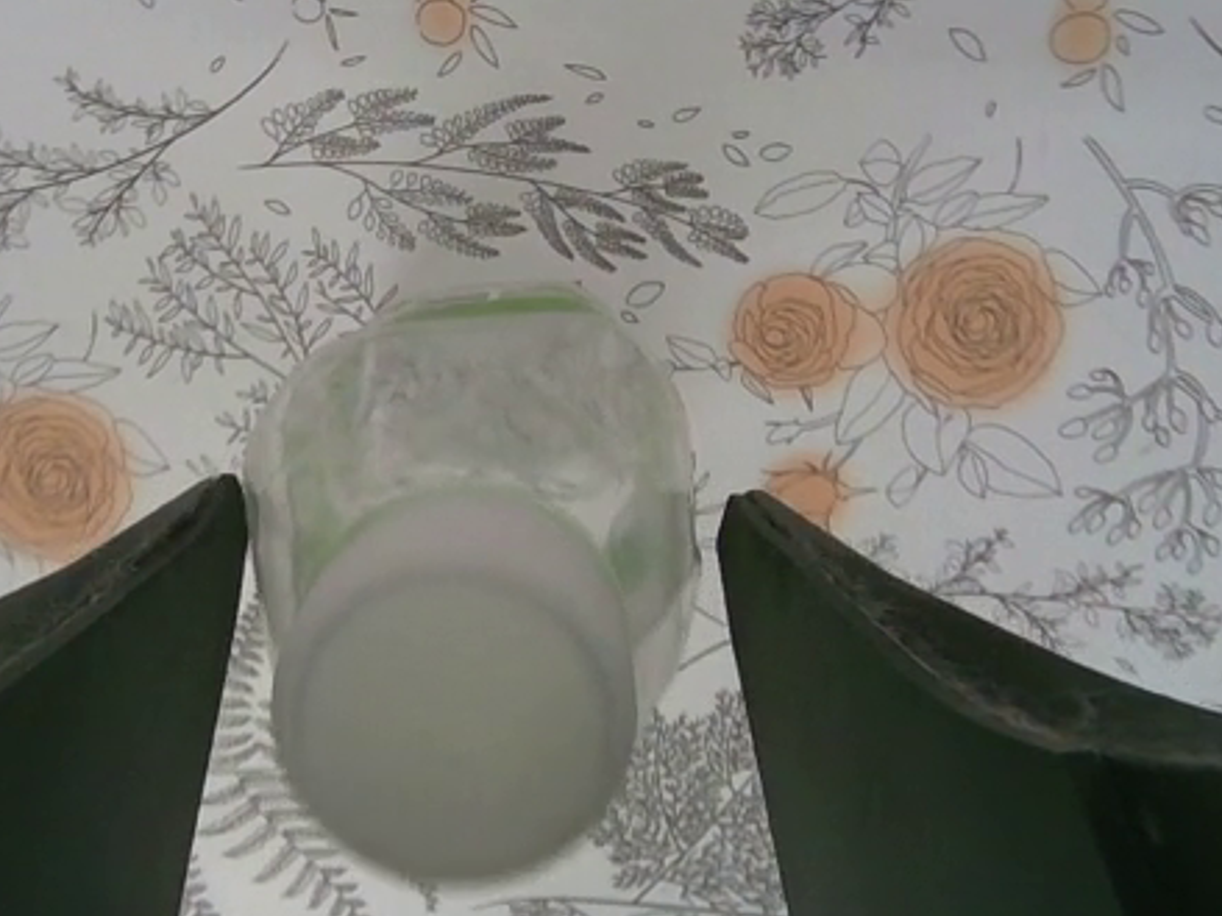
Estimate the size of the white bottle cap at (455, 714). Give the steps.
Real size ≈ 3.4 cm
Endpoints: (455, 494), (455, 881)
Size in pixels = 881 − 494 = 387 px
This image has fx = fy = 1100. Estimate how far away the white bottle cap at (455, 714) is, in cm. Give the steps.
Depth = focal length × real size ÷ size in pixels = 1100 × 3.4 ÷ 387 = 9.7 cm
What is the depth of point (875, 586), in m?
0.105
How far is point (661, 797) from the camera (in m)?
0.262
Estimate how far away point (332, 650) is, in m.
0.095
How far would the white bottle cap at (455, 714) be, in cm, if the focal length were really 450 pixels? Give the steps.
Depth = focal length × real size ÷ size in pixels = 450 × 3.4 ÷ 387 = 4.0 cm
